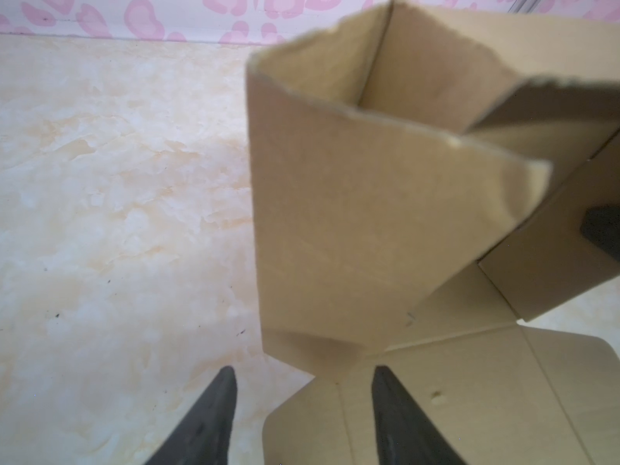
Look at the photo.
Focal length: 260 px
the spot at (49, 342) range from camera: 22.9 cm
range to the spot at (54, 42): 38.9 cm
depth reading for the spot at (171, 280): 27.5 cm
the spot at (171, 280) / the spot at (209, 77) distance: 32.4 cm
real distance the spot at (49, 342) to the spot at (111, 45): 42.7 cm
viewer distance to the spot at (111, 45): 41.2 cm
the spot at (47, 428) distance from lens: 20.5 cm
